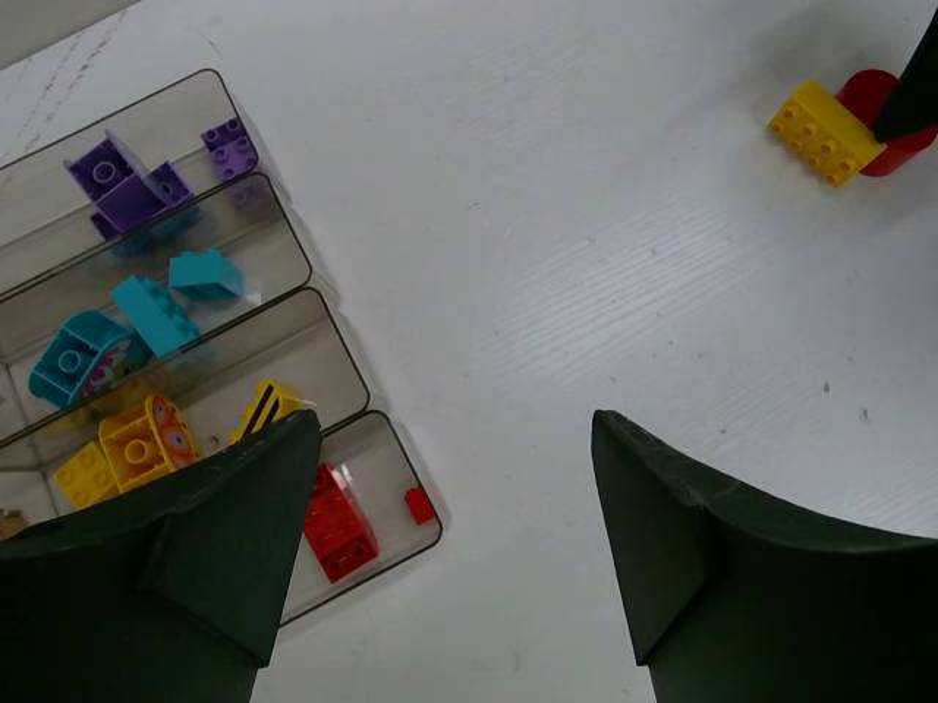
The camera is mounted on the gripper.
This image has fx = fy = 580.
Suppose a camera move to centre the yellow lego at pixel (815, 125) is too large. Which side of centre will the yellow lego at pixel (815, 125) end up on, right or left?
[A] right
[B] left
B

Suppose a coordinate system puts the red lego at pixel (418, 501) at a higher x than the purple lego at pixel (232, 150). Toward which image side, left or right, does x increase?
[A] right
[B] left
A

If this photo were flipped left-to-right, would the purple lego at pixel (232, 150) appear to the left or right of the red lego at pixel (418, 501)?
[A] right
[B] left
A

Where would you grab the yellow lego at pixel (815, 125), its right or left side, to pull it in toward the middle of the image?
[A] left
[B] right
A

